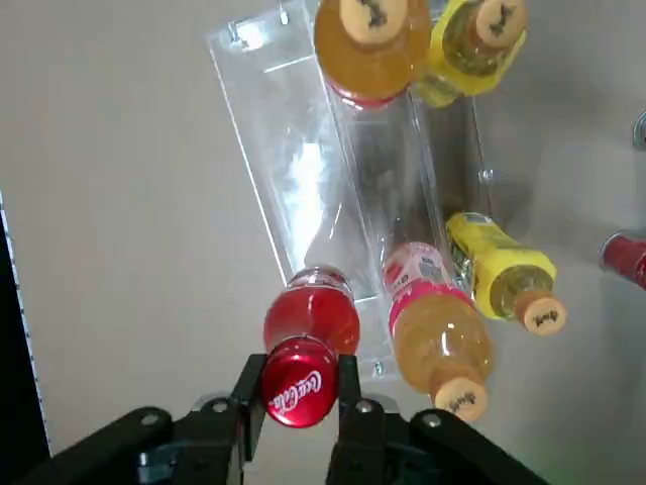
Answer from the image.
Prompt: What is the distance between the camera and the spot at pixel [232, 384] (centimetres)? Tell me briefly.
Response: Roughly 58.3 cm.

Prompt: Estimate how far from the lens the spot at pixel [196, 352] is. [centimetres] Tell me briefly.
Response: Estimated at 57.4 cm.

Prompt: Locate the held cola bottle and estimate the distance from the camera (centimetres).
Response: [305, 338], 13.9 cm

